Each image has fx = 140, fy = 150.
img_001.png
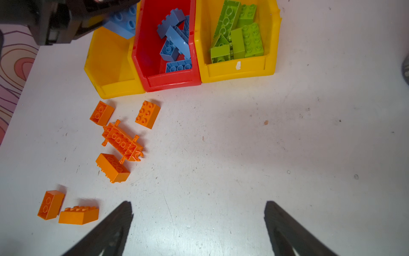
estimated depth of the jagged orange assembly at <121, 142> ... 293 mm
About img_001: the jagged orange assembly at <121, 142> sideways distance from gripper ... left 149 mm
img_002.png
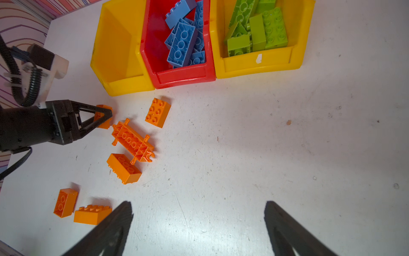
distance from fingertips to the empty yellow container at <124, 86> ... 284 mm
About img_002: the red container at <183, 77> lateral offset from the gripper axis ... left 19 mm
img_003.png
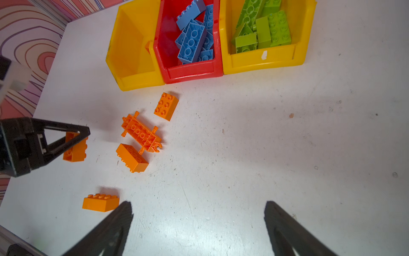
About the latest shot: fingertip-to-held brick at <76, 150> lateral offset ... left 228 mm
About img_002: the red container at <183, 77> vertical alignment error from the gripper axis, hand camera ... up 47 mm
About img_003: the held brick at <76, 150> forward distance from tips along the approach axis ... 168 mm
